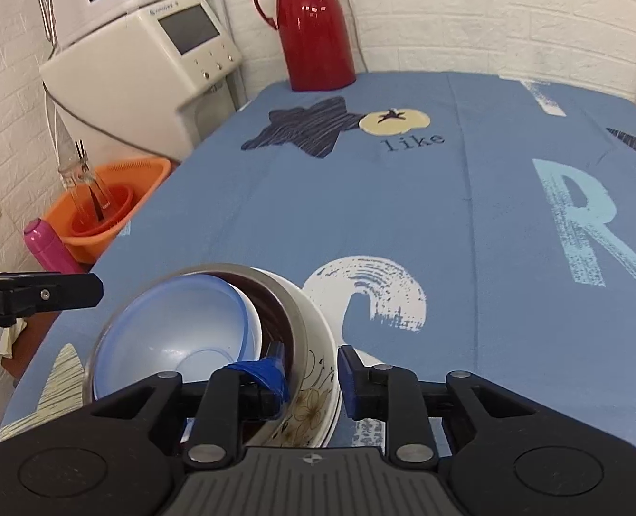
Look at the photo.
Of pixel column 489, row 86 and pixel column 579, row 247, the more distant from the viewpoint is pixel column 489, row 86.
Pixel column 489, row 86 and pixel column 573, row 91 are 21 cm apart.
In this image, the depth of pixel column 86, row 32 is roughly 53 cm.
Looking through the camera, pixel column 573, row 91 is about 54 cm away.
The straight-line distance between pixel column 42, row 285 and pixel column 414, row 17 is 76 cm.
